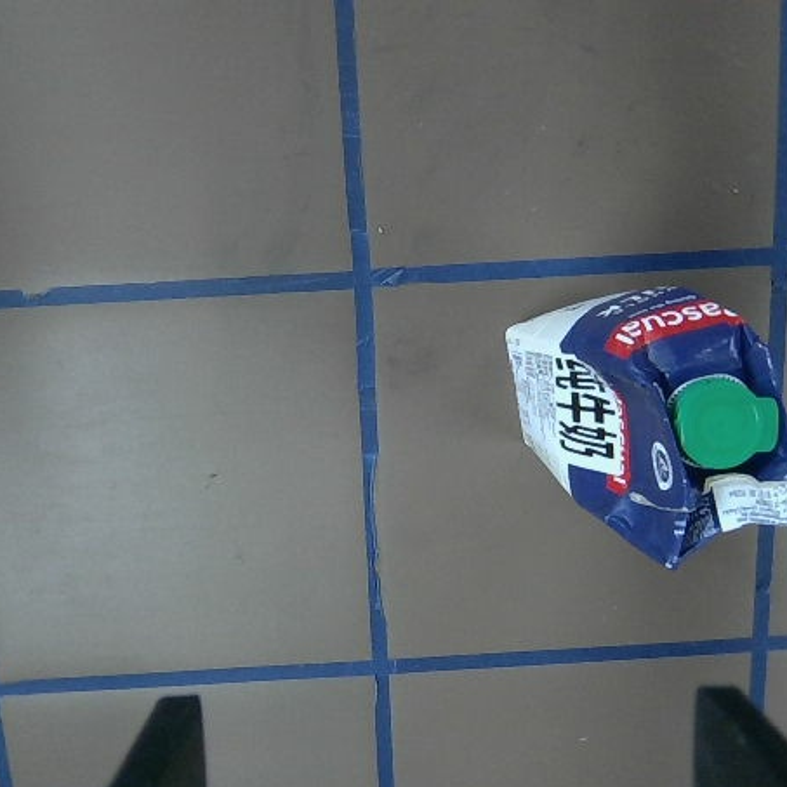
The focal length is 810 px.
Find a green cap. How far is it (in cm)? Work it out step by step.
Pixel: (725, 424)
Edge pixels: (674, 422), (777, 422)
Size in pixels = 777 − 674 = 103 px
Physical size ≈ 3.5 cm
Distance from the camera = focal length × physical size ÷ size in pixels = 810 × 3.5 ÷ 103 = 27.5 cm
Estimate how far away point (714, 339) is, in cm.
28.9
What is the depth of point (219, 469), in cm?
47.2
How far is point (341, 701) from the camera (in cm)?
50.5
